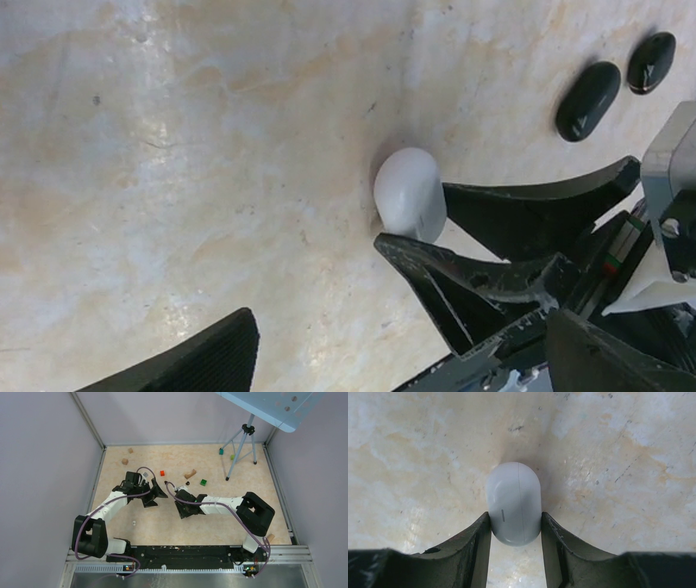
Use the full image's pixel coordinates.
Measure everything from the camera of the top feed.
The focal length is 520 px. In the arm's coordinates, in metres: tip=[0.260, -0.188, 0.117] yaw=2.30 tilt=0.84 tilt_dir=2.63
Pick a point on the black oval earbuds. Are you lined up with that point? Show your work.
Black oval earbuds: at (589, 101)
Going straight down, the gripper lands at: (212, 199)
Gap right in the image ≈ 0.290 m
Gap up in the image ≈ -0.027 m (measured in the arm's xy plane; from this camera angle, the point appears above the landing spot)
Image right, in the arm's axes = (cos(yaw), sin(yaw)) = (cos(2.30), sin(2.30)) = (-0.666, 0.746)
Image up, in the arm's axes = (-sin(yaw), cos(yaw)) = (-0.746, -0.666)
Move = gap right * image right + gap up * image up = 0.290 * (-0.666, 0.746) + (-0.027) * (-0.746, -0.666) = (-0.173, 0.234) m
New position = tip + move = (0.260, -0.188) + (-0.173, 0.234) = (0.087, 0.046) m
Distance to move = sqrt((-0.173)^2 + 0.234^2) = 0.291 m
Lined up (within 0.02 m)? 0.291 >= 0.02, so no
